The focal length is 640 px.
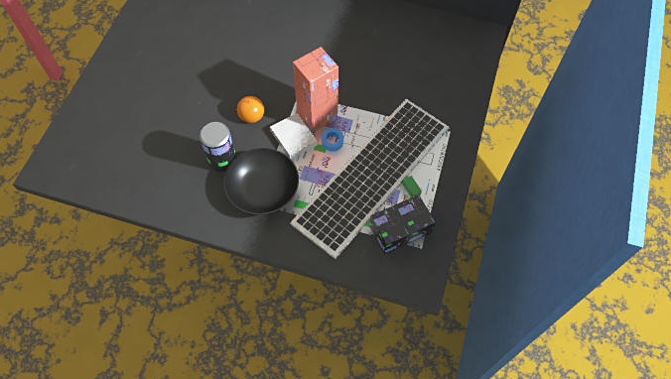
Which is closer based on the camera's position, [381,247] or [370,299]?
[381,247]

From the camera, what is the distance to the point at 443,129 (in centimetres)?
153.1

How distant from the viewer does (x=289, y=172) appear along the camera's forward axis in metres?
1.467

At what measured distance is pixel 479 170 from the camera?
2489 mm

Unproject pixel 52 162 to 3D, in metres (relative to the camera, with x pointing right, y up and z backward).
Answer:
(-0.664, 0.064, -1.499)

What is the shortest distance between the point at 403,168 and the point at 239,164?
1.243ft

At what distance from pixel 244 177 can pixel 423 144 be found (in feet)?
1.401

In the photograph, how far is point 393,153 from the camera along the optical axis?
1.497 meters

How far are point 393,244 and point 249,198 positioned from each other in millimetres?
345

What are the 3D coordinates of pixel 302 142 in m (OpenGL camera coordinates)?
(-0.078, 0.111, -1.503)

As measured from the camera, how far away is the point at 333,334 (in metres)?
2.194

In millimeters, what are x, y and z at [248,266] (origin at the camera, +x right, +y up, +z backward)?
(-313, -277, -2304)

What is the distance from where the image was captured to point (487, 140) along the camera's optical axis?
2.551 metres

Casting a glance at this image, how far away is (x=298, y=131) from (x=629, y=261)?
1.470m

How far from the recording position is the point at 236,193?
144.8 centimetres

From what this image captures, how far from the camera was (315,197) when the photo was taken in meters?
1.446

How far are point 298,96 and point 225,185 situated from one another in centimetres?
26.5

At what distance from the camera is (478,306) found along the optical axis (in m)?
2.055

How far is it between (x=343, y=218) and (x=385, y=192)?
0.377 feet
